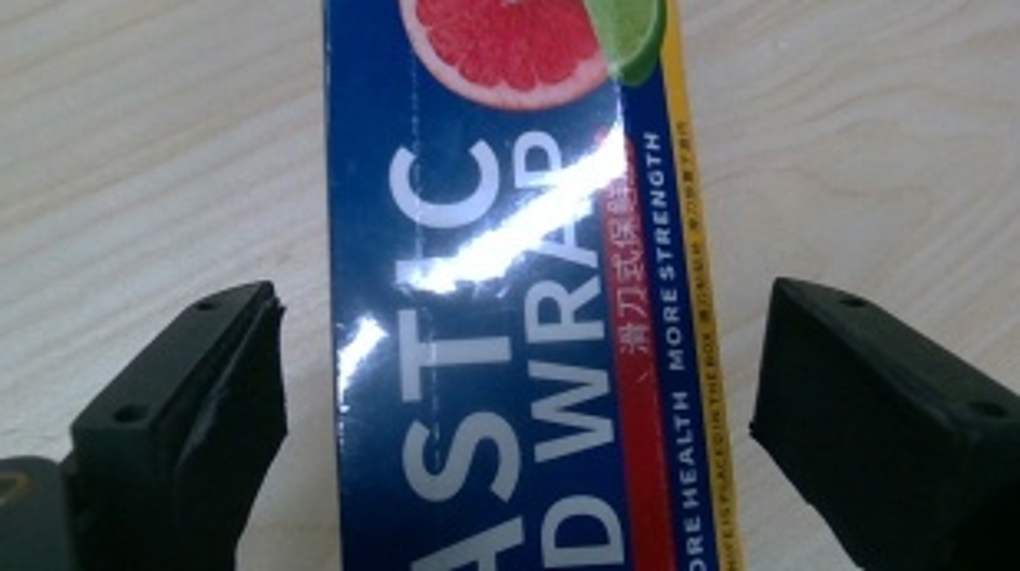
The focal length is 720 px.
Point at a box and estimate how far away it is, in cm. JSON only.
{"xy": [496, 381], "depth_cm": 7.3}
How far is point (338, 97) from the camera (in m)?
0.078
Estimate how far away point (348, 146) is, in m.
0.077
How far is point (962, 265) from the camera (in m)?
0.156
